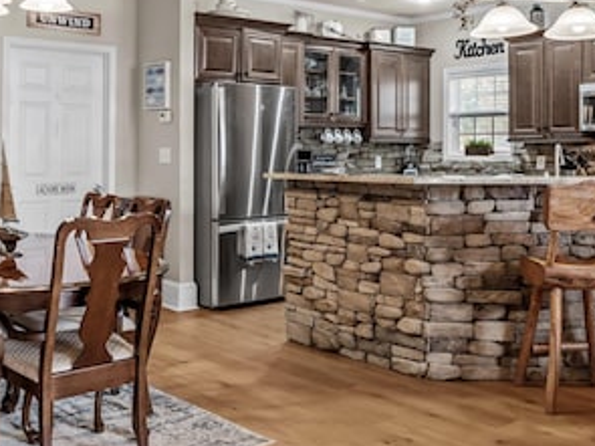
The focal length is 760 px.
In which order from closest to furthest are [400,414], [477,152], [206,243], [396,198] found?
[400,414] < [396,198] < [206,243] < [477,152]

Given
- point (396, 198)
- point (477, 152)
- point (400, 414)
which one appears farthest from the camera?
point (477, 152)

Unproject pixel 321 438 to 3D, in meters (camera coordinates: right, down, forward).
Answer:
(0.10, 0.89, 3.21)

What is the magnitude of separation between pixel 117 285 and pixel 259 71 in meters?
4.01

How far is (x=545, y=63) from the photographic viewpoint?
664cm

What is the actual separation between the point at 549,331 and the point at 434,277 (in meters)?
0.62

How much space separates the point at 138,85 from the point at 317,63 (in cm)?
174

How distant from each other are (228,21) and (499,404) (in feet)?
12.3

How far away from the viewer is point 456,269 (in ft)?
13.1

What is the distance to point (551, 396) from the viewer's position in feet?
11.5

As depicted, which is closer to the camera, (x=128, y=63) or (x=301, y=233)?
(x=301, y=233)

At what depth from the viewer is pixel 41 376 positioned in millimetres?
2608

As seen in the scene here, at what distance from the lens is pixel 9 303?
2654 millimetres

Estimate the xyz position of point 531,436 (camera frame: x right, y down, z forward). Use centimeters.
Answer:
(97, 88, 324)

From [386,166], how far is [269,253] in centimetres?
227

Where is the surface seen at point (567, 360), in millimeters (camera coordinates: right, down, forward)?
(1399, 705, 4023)

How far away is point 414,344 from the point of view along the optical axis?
13.5 feet

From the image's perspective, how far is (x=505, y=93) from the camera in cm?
746

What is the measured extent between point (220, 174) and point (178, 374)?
2.00m

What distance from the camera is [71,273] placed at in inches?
110

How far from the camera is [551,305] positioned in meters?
3.52

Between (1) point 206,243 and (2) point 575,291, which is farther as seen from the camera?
(1) point 206,243

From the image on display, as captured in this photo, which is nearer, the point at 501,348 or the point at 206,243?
the point at 501,348
